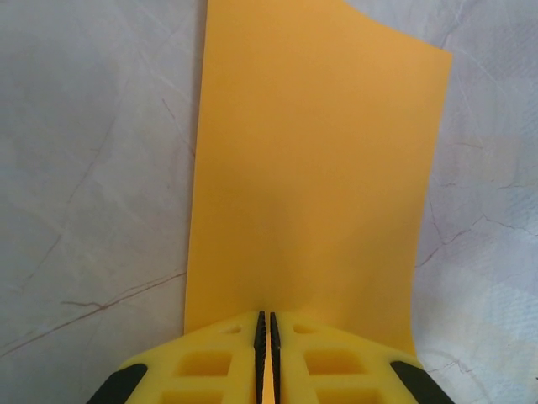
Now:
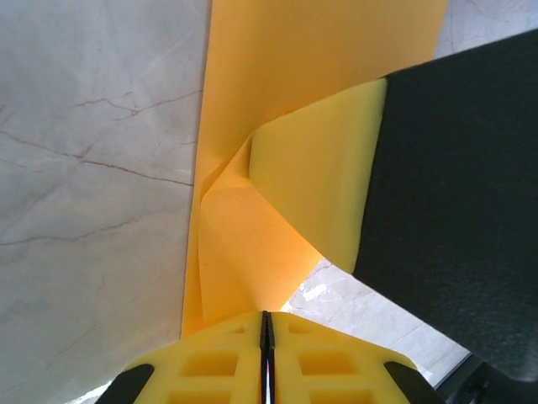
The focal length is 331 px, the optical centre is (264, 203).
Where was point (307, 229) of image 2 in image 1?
moved
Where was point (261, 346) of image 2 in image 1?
on the gripper
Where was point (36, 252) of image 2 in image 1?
out of view
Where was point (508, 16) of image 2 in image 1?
[492, 176]
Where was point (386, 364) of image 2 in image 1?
on the gripper
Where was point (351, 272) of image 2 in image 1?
on the gripper
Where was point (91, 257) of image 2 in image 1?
out of view
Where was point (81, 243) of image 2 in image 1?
out of view
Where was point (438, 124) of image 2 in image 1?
out of view
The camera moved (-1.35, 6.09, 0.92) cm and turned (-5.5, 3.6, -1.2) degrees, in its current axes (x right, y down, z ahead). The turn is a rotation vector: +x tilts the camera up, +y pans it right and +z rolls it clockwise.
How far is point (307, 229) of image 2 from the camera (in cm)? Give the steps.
In image 1: it moved, so can't triangulate
Depth ≈ 6.7 cm
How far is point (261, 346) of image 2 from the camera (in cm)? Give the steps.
In image 1: it moves with the camera, so can't triangulate
Depth ≈ 7.2 cm
